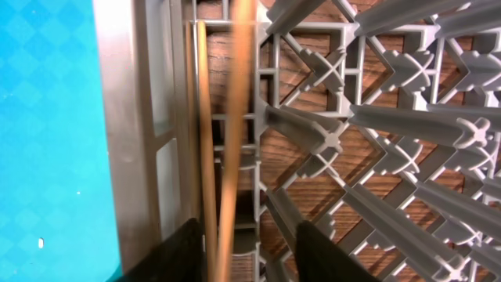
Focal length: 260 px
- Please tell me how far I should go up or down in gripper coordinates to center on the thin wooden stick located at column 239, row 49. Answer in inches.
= up: 2
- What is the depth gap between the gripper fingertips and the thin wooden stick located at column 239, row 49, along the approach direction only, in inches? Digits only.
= 3
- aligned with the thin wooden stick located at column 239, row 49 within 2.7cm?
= No.
